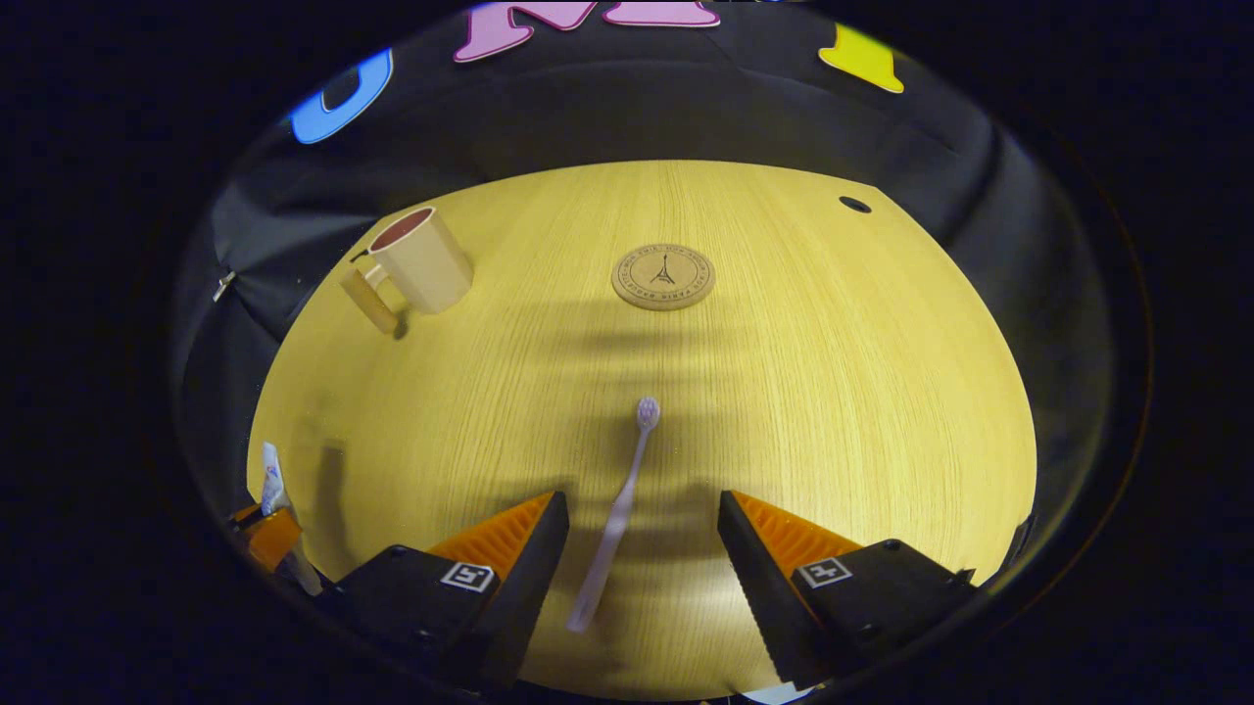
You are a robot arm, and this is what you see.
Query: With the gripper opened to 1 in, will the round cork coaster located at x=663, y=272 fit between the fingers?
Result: No
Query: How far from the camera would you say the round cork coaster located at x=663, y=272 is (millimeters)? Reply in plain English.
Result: The range from the camera to the round cork coaster located at x=663, y=272 is 267 mm.
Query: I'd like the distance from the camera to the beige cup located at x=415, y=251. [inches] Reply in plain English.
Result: In camera coordinates, the beige cup located at x=415, y=251 has a depth of 8.3 in.
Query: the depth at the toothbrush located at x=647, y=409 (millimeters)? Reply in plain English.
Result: The toothbrush located at x=647, y=409 sits 198 mm from the camera.
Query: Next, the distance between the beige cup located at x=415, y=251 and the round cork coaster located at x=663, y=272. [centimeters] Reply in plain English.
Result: The distance of the beige cup located at x=415, y=251 from the round cork coaster located at x=663, y=272 is about 22.1 cm.
